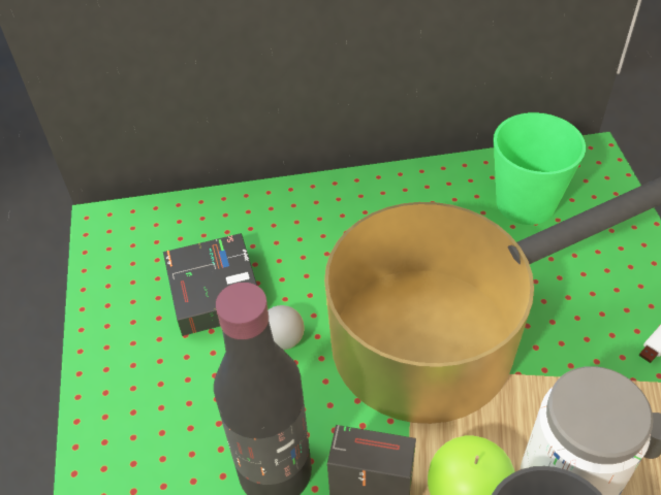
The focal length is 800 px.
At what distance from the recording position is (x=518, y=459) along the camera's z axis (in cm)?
64.7

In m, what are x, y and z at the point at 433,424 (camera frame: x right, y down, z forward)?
(0.087, 0.149, 0.670)

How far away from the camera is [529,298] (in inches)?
24.95

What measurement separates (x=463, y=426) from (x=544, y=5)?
42.8 centimetres

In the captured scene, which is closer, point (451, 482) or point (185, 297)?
point (451, 482)

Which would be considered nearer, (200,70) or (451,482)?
(451,482)

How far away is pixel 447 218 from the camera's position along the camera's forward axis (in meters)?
0.711

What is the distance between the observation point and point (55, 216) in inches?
70.80

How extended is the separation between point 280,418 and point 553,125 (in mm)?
435

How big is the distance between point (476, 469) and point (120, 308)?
0.370 meters

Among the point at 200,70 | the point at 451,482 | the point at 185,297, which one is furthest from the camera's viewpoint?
the point at 200,70

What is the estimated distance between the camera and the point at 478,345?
71.4 cm

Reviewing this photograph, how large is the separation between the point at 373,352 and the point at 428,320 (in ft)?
0.455

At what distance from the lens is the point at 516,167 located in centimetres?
74.3

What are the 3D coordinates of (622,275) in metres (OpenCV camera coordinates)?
(0.281, 0.027, 0.764)

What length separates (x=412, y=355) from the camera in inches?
27.94

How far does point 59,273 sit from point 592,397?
137.1 centimetres

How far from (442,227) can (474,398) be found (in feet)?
0.521

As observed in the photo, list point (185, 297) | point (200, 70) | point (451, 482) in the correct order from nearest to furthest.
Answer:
point (451, 482) < point (185, 297) < point (200, 70)

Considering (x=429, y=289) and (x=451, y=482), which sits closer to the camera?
(x=451, y=482)

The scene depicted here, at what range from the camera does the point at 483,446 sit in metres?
0.594

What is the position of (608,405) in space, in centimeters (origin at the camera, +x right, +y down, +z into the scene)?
(18.9, 10.8, 53.9)

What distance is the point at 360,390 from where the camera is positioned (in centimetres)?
67.2
